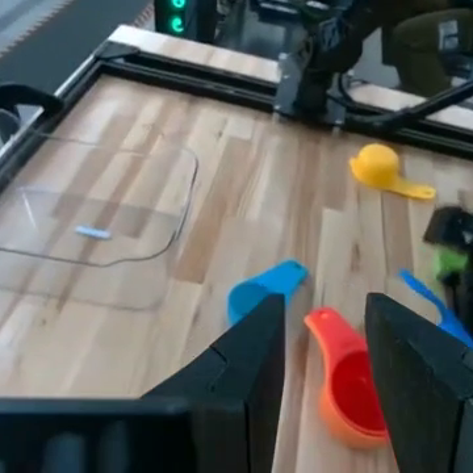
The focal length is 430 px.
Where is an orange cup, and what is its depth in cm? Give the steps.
Pixel: (348, 401)
Endpoints: (326, 307), (359, 446)
Size in the image = √((359 - 326)² + (446 - 307)²) = 143 px
Physical size ≈ 13.8 cm
Distance from the camera = focal length × physical size / size in the image = 430 × 13.8 / 143 = 41.5 cm
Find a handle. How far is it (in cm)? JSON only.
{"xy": [9, 96], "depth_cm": 59.4}
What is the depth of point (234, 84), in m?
0.763
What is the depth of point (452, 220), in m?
0.336
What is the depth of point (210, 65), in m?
0.791
